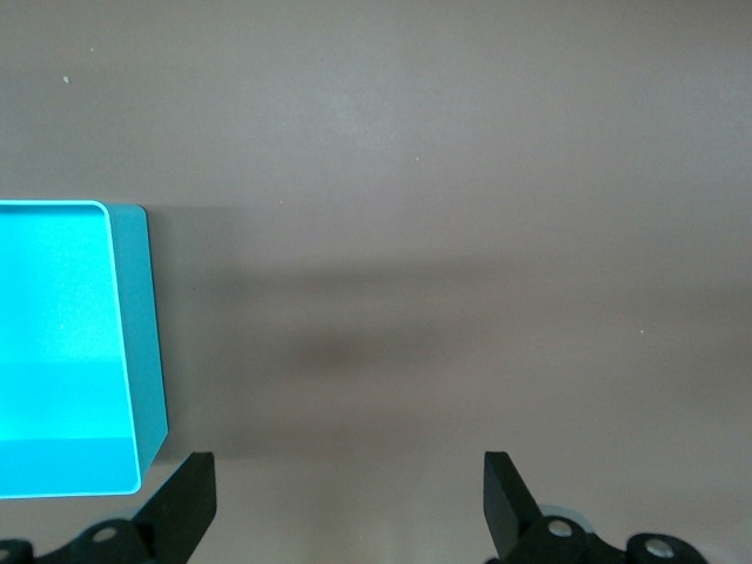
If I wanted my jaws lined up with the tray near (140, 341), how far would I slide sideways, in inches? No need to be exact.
10 inches to the left

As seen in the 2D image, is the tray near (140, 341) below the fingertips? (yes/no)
no

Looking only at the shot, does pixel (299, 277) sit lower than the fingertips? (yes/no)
no

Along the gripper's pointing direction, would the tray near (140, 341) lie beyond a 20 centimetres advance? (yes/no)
yes

